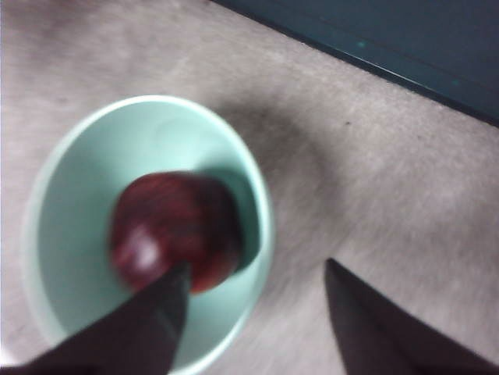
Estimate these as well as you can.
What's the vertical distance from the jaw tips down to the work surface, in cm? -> To bring its tips level with the work surface, the hand must descend 6.3 centimeters.
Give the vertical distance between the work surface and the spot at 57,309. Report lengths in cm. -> Measured up from the work surface, the spot at 57,309 is at 4.9 centimeters.
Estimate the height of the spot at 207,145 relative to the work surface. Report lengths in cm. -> Relative to the work surface, the height of the spot at 207,145 is 2.4 centimeters.
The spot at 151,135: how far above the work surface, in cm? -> The spot at 151,135 is 3.4 centimeters above the work surface.
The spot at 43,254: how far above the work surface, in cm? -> Relative to the work surface, the height of the spot at 43,254 is 5.4 centimeters.
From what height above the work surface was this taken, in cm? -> The camera is 18.3 centimeters above the work surface.
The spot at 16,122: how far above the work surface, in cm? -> The spot at 16,122 is 0.0 centimeters above the work surface.
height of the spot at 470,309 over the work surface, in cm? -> The spot at 470,309 is 0.0 centimeters above the work surface.
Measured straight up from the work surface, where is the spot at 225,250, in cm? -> Measured up from the work surface, the spot at 225,250 is at 3.3 centimeters.
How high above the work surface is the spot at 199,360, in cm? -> The spot at 199,360 is 5.4 centimeters above the work surface.
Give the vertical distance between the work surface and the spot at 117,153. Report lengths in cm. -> The spot at 117,153 is 3.8 centimeters above the work surface.
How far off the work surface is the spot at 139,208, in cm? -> Measured up from the work surface, the spot at 139,208 is at 5.8 centimeters.
